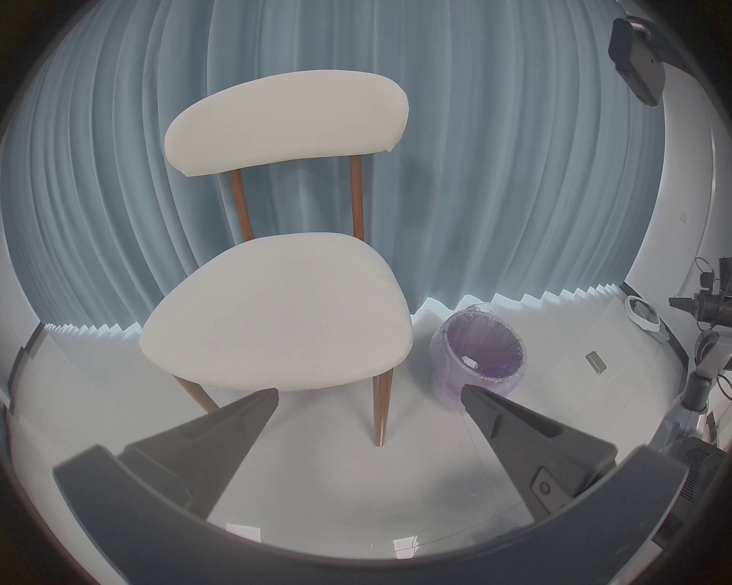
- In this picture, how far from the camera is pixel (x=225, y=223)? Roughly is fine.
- 0.47 metres
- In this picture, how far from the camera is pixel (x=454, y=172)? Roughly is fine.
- 0.53 metres
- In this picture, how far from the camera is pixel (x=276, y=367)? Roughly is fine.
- 0.17 metres
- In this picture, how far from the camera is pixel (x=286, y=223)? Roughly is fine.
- 0.54 metres
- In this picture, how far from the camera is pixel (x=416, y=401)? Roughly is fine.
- 0.62 metres
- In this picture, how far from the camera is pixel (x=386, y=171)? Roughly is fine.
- 0.49 metres
